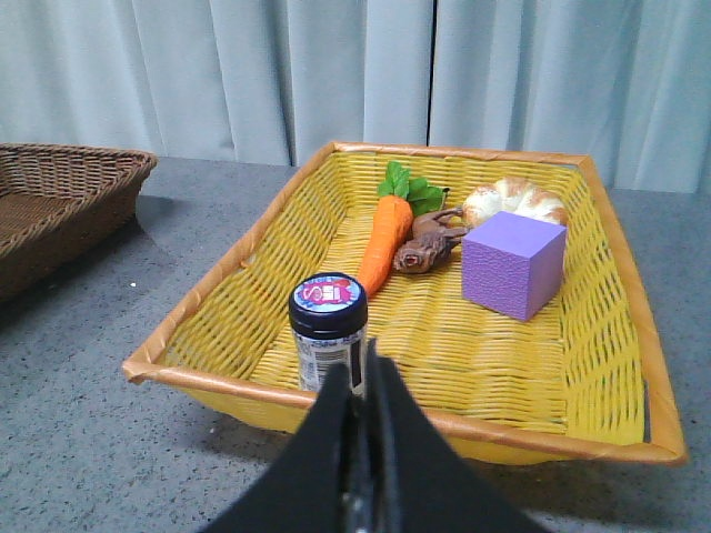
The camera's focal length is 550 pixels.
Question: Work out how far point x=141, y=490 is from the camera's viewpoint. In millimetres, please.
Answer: About 314 millimeters

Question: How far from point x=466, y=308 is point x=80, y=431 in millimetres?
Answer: About 295 millimeters

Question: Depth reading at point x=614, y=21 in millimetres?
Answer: About 613 millimeters

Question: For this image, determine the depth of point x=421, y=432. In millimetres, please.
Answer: About 83 millimeters

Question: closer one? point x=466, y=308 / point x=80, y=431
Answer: Point x=80, y=431

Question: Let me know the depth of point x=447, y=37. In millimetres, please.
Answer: About 644 millimeters

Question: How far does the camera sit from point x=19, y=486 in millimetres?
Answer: About 316 millimeters

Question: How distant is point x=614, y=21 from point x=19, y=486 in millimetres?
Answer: About 689 millimeters

